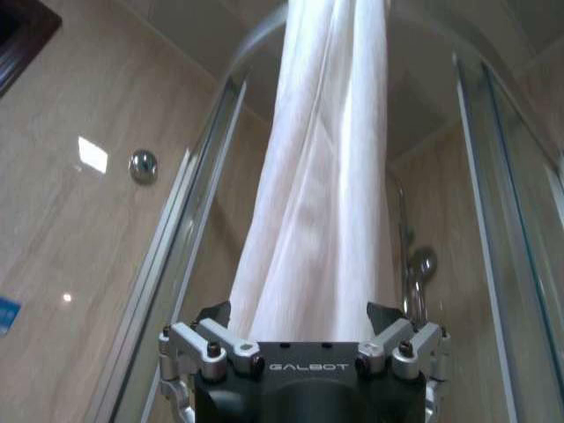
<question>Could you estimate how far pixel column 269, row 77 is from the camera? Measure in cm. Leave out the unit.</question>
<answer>118.5</answer>
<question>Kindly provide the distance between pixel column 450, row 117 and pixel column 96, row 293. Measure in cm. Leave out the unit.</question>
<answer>137.0</answer>
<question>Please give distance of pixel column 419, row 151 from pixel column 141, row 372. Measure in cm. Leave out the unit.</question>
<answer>126.0</answer>
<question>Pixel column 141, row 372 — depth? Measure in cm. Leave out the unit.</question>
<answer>47.9</answer>
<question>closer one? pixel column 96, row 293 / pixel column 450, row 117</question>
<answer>pixel column 96, row 293</answer>
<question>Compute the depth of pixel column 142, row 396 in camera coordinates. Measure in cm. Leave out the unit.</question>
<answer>45.2</answer>
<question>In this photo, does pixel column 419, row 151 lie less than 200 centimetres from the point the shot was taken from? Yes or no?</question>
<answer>yes</answer>
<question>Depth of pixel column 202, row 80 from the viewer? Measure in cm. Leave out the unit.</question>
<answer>123.6</answer>
